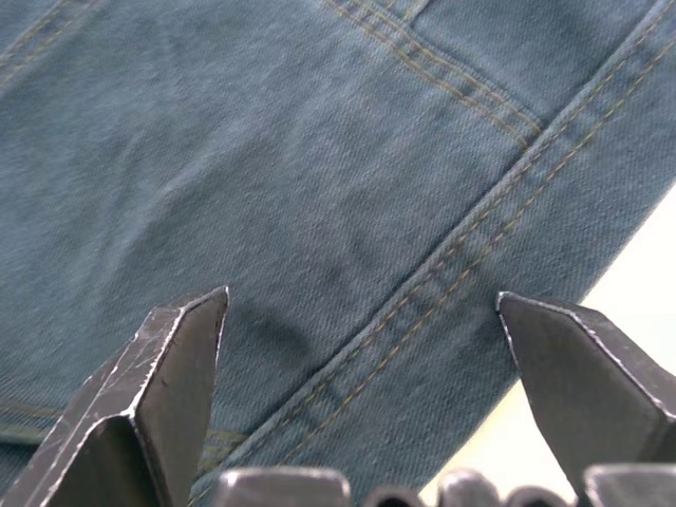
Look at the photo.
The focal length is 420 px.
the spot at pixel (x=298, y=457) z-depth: 0.105 meters
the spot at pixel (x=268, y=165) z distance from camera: 0.120 meters
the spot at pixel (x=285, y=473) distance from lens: 0.057 meters
